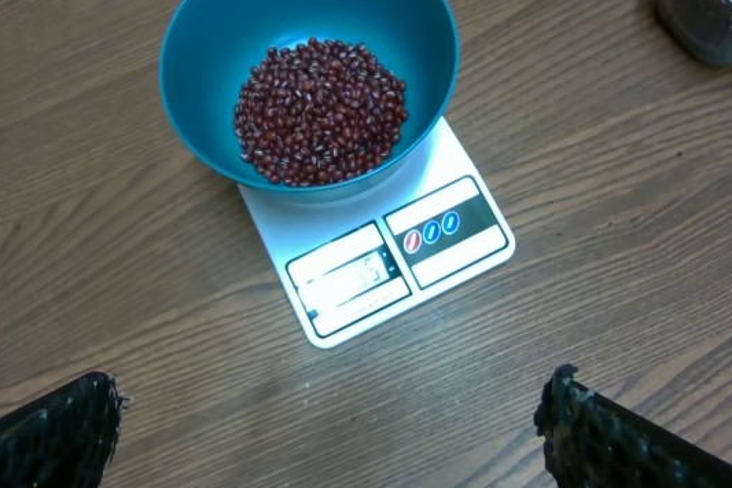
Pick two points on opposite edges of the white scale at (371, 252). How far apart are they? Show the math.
Physical size ≈ 15.1 cm
Opposite edges: (276, 271), (479, 177)
Size in pixels = sqrt((479 - 276)^2 + (271 - 177)^2) = 224 px
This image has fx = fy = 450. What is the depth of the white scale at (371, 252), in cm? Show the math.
Distance = focal length * physical size / size in pixels = 450 * 15.1 / 224 = 30.3 cm
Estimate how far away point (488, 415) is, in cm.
28.2
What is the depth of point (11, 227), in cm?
34.4
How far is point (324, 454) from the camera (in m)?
0.28
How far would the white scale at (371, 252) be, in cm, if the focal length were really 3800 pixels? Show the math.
Distance = focal length * physical size / size in pixels = 3800 * 15.1 / 224 = 256.2 cm
